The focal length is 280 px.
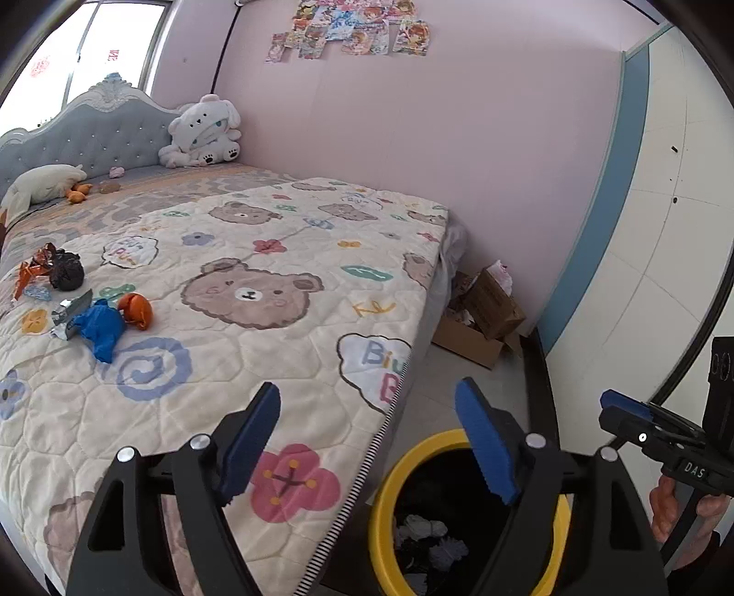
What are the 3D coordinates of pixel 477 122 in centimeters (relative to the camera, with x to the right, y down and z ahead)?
(60.6, -105.1, 121.7)

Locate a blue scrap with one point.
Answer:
(101, 328)

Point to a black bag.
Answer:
[66, 272]

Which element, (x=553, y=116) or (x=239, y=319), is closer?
(x=239, y=319)

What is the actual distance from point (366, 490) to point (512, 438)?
0.739 ft

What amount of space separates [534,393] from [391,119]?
1705 mm

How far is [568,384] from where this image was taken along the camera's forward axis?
2.992ft

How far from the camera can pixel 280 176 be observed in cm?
159.4

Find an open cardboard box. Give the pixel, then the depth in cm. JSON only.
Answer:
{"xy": [486, 316], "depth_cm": 137.1}

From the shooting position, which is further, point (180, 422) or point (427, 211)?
point (427, 211)

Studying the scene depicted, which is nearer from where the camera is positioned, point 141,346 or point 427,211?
point 141,346

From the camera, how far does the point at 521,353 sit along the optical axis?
1.52 metres

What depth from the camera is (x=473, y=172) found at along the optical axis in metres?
1.36

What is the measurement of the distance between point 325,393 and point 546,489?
0.28m

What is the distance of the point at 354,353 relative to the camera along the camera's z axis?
1.230 ft

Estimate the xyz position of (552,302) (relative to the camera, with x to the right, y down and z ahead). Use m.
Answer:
(1.077, -0.057, 1.398)

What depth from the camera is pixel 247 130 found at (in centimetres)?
173.7

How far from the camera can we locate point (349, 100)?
4.607ft

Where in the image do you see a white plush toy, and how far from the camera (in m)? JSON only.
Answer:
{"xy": [201, 133], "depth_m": 1.501}

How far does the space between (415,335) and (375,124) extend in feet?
5.01

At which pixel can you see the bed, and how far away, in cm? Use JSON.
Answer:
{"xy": [257, 348], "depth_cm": 32.9}

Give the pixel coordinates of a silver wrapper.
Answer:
(69, 312)

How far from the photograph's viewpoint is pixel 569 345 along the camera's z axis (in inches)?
40.80
